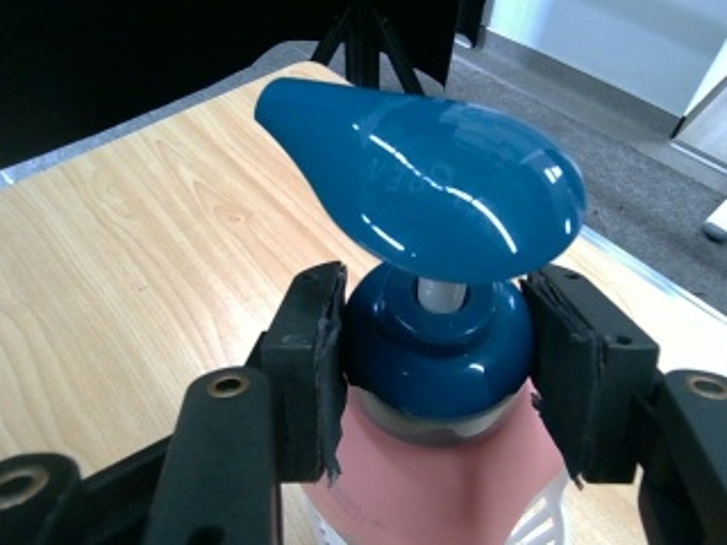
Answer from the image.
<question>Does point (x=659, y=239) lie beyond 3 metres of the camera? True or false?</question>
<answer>False.</answer>
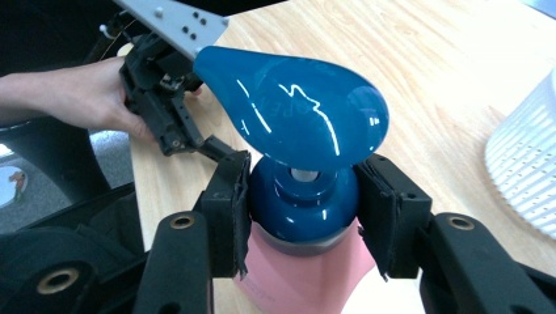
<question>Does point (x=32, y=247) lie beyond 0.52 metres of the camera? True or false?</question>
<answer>False.</answer>
